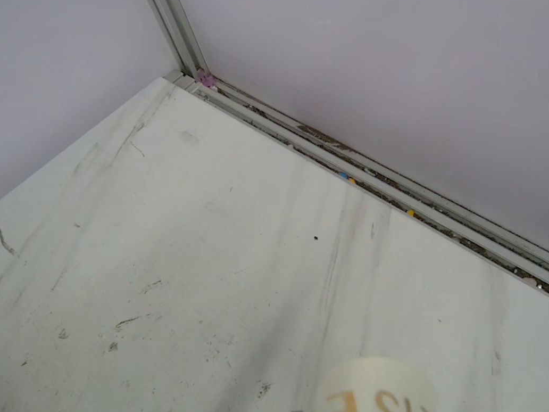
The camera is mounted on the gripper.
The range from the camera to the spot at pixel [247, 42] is 0.461 meters.
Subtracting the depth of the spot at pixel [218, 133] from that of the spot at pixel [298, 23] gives -0.081 meters.
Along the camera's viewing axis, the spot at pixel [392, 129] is 0.374 meters out.
